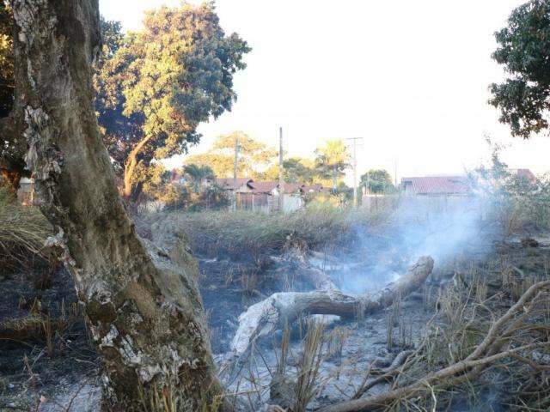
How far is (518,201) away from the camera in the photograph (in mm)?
13000

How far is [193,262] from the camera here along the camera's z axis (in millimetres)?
3969

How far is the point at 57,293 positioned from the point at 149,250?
3.69 metres

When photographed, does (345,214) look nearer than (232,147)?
Yes

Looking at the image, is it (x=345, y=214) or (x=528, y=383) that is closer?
(x=528, y=383)

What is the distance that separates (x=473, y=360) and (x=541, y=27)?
757cm

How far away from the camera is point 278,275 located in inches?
310

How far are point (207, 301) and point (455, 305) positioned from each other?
129 inches

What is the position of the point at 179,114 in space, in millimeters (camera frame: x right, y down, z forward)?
(-3522, -3364, 16797)

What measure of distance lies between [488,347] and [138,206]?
524 inches

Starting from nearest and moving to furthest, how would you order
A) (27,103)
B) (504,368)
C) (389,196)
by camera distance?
(27,103)
(504,368)
(389,196)

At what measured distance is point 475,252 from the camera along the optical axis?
1077cm

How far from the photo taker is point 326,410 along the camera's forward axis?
2.69 m

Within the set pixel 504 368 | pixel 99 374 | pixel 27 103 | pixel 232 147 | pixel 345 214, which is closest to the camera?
pixel 27 103

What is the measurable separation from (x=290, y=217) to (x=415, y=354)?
7.52 meters

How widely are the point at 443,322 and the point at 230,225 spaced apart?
6054 mm

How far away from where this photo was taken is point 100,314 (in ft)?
8.38

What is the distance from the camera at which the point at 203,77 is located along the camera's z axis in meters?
16.4

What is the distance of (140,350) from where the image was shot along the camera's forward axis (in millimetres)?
2557

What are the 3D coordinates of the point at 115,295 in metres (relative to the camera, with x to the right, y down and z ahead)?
(-0.89, 0.50, 2.56)

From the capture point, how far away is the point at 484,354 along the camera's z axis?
9.71 feet

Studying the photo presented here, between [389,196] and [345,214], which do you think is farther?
[389,196]

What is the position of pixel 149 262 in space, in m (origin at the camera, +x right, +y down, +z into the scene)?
(-0.74, 0.33, 2.71)
